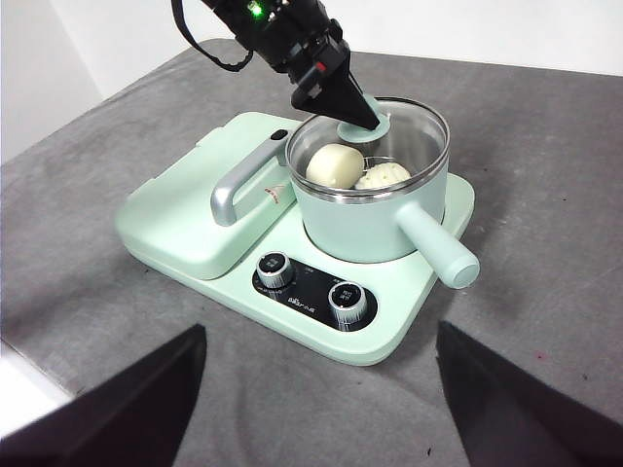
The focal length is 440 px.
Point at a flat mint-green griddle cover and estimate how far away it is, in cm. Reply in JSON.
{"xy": [190, 208], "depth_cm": 48.5}
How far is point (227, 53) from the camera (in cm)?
101.9
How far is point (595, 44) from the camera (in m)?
0.675
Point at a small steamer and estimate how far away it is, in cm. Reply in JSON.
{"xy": [365, 229], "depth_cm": 39.5}
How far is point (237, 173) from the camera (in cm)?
45.3
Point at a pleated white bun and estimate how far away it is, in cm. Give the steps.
Location: (382, 175)
Edges: (357, 182), (406, 169)
Size in pixels = sqrt((406 - 357)^2 + (182 - 169)^2) = 51 px
Physical size ≈ 4.9 cm
Depth = focal length * physical size / size in pixels = 440 * 4.9 / 51 = 42.3 cm
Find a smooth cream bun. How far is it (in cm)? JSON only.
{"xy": [333, 165], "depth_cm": 44.0}
